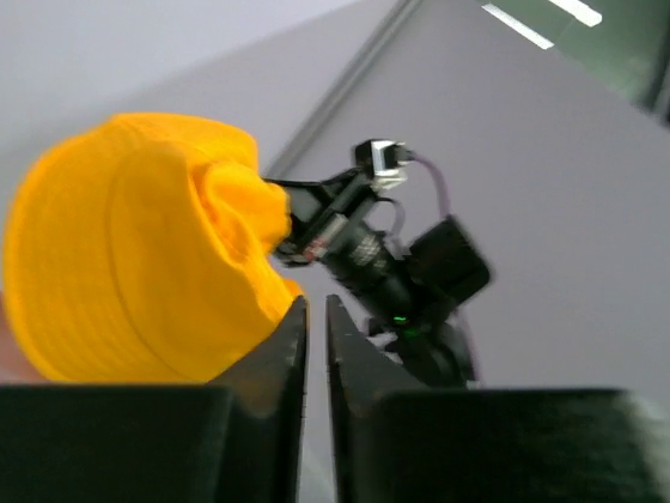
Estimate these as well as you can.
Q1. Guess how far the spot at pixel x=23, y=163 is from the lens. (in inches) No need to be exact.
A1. 26

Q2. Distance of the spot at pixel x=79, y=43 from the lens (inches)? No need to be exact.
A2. 23

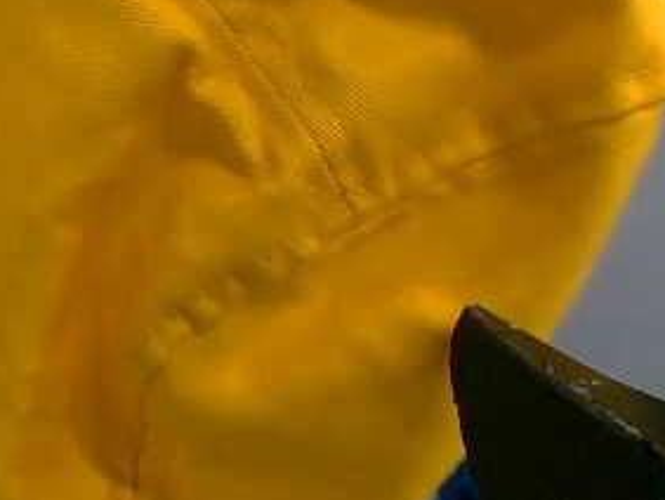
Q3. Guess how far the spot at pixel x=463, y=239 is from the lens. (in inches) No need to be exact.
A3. 6

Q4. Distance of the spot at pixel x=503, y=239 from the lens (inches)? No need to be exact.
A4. 6

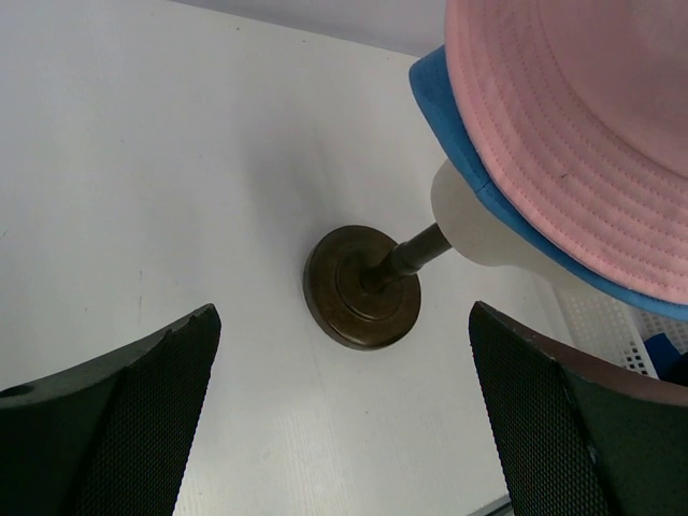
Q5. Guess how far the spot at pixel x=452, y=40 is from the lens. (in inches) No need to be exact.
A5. 9

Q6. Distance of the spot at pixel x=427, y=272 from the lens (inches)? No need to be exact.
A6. 23

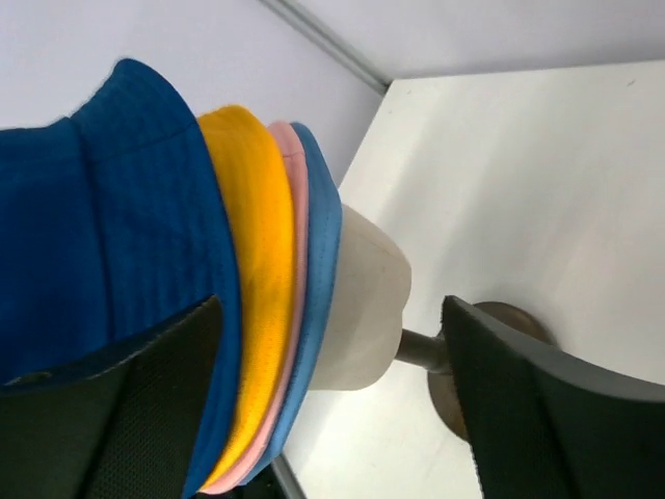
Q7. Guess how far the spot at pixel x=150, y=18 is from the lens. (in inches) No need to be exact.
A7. 26

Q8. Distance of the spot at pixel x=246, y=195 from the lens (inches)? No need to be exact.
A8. 7

